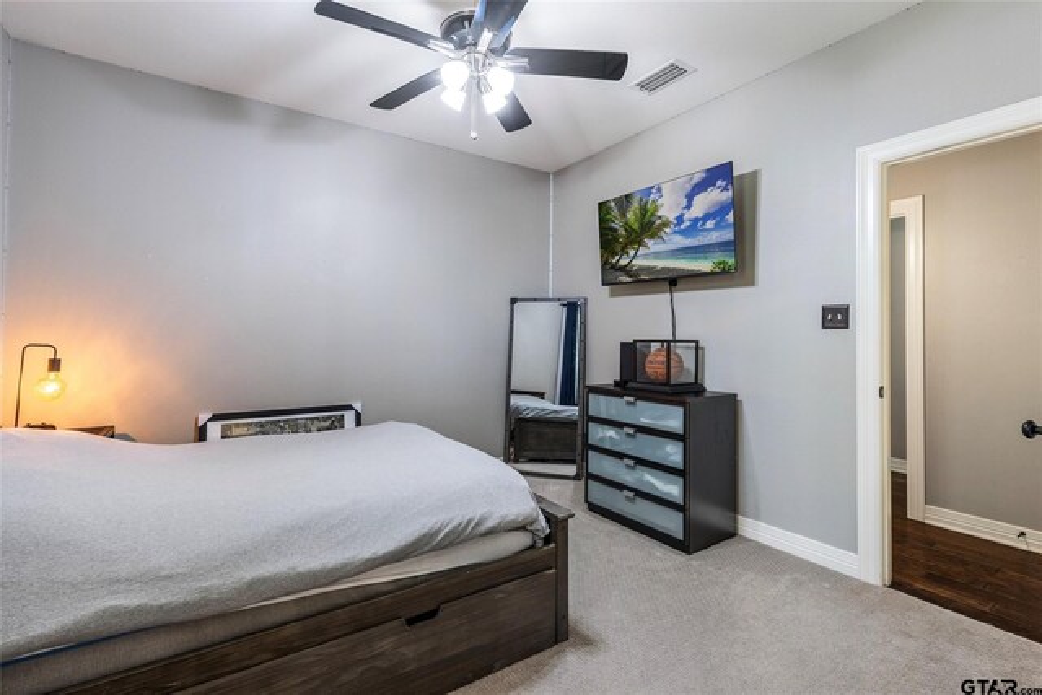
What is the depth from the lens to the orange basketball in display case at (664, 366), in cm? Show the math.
Edge pixels: (644, 364), (683, 364)
Physical span across the line of sight: about 23.9 cm
Apparent span = 683 - 644 = 39 px
Focal length: about 480 px
Depth = focal length * physical span / apparent span = 480 * 23.9 / 39 = 294.2 cm
